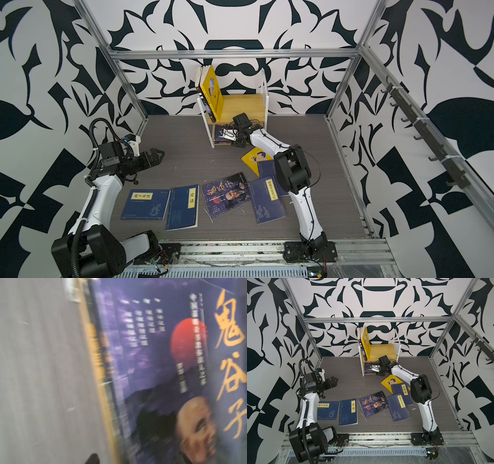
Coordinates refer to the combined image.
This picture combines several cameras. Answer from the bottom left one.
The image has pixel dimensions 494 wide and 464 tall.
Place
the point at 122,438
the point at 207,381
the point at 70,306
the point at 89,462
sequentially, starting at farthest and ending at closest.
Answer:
the point at 70,306 > the point at 207,381 > the point at 122,438 > the point at 89,462

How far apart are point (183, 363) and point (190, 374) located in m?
0.011

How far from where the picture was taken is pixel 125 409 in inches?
4.05

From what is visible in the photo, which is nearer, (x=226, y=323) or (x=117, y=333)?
(x=117, y=333)

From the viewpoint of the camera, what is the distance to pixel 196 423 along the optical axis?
0.123m

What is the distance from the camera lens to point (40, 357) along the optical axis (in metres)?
0.142

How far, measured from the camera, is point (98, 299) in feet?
0.315

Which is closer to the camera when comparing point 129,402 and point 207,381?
point 129,402

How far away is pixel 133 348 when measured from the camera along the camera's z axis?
0.103 meters

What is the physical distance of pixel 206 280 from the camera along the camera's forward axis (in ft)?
0.392

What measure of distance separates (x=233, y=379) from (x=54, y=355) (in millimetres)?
166

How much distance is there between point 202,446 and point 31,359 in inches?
6.25

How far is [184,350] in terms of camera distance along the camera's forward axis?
0.387 feet

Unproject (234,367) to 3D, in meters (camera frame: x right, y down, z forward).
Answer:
(0.103, -0.003, 0.136)

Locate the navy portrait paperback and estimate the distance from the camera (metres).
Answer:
(179, 374), 0.117 metres

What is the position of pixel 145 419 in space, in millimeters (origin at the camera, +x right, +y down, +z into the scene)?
(16, 31, 107)

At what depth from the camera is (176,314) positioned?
0.374ft

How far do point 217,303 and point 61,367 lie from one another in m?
0.146
